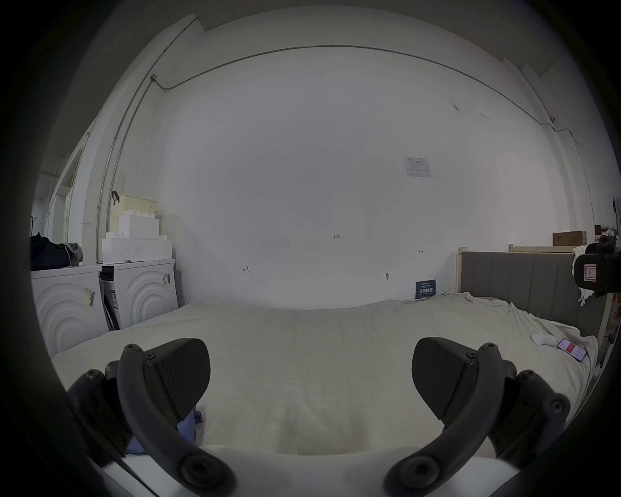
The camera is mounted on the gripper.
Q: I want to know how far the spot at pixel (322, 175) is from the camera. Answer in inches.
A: 47.2 in
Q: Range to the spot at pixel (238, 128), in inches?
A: 49.1 in
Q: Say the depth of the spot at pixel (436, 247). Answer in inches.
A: 45.0 in
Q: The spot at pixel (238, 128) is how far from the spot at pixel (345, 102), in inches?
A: 36.2 in
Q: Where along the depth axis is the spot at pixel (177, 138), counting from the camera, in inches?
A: 51.2 in
